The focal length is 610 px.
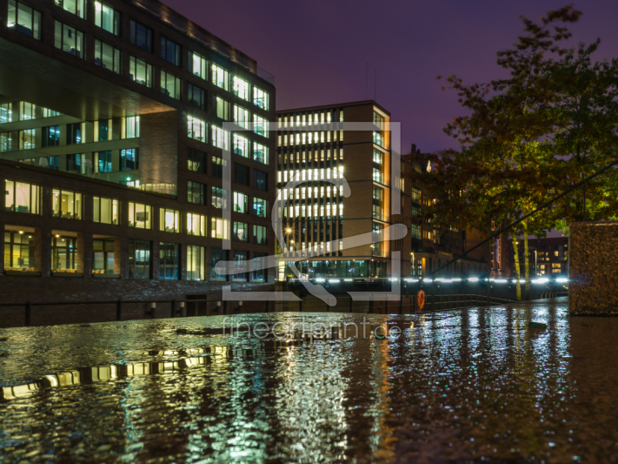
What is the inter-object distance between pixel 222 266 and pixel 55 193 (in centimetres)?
2056

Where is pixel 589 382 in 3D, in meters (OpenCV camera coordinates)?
(2.78, 1.49, 6.01)

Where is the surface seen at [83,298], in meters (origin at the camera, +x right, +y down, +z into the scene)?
(-15.93, 4.67, 43.12)

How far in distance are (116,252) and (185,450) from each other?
4604 cm

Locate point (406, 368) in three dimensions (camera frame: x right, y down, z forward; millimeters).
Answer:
(1163, 1630, 7265)

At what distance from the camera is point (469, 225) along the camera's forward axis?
70.3ft

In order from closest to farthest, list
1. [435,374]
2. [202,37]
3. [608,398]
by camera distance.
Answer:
[608,398] < [435,374] < [202,37]

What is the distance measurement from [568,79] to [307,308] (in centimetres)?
3168

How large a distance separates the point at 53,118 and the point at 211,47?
16.8 m

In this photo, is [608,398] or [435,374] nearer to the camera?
[608,398]

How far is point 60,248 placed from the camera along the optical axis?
4356 cm

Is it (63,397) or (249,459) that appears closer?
(249,459)

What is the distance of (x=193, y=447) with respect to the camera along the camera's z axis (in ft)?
12.6

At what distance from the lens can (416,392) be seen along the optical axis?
224 inches

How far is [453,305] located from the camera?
3481cm

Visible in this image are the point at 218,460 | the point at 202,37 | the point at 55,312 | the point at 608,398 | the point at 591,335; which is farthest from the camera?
the point at 202,37

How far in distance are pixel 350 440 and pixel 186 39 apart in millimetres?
56814

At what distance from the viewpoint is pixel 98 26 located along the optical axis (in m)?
46.3

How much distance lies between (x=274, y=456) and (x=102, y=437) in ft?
4.23

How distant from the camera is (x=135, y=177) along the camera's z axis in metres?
51.3

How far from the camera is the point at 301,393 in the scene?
569 centimetres

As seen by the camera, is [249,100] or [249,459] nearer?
[249,459]

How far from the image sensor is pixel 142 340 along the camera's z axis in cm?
1205
